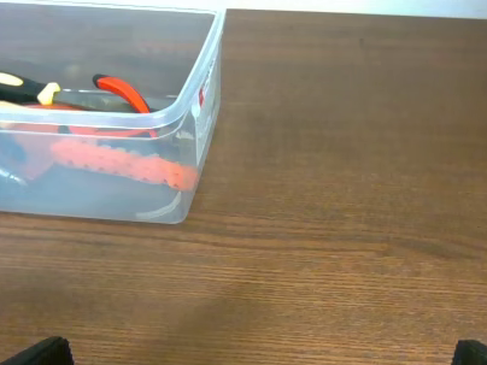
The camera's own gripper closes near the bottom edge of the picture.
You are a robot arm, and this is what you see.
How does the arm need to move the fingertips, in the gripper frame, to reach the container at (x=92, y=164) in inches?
The container at (x=92, y=164) is 4.1 inches left, 0.1 inches up and 6.1 inches forward.
